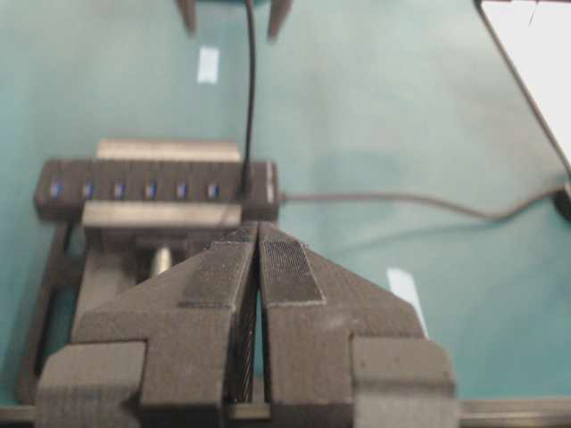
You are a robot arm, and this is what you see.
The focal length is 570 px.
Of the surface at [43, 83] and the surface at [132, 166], the surface at [43, 83] is lower.
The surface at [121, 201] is six centimetres above the table.
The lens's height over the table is thirty-four centimetres.
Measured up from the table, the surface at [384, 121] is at zero centimetres.
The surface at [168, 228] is five centimetres above the table.
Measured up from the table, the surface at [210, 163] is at five centimetres.
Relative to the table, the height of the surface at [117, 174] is six centimetres.
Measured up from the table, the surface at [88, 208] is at six centimetres.
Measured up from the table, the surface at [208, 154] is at five centimetres.
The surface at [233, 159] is five centimetres above the table.
